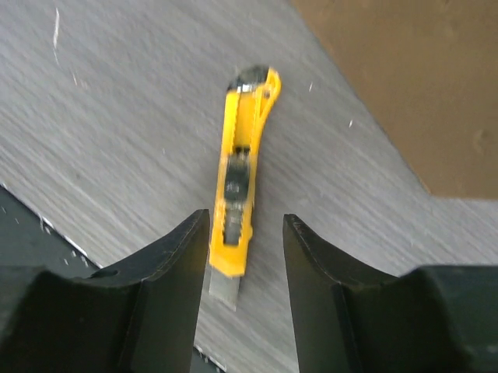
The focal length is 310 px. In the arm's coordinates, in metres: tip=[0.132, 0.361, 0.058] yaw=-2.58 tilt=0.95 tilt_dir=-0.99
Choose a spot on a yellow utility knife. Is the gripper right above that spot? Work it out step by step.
Yellow utility knife: pixel (253, 92)
Spot straight below the gripper: (247, 220)
Gap right in the image ≈ 0.003 m
Gap up in the image ≈ 0.077 m
Image right, in the arm's axes = (cos(yaw), sin(yaw)) = (cos(-2.58), sin(-2.58)) = (-0.846, -0.533)
Image up, in the arm's axes = (-sin(yaw), cos(yaw)) = (0.533, -0.846)
Move = gap right * image right + gap up * image up = 0.003 * (-0.846, -0.533) + 0.077 * (0.533, -0.846) = (0.039, -0.067) m
New position = tip + move = (0.132, 0.361) + (0.039, -0.067) = (0.171, 0.294) m
Distance to move = sqrt(0.039^2 + (-0.067)^2) = 0.078 m
Lined up (within 0.02 m)? 0.078 >= 0.02, so no
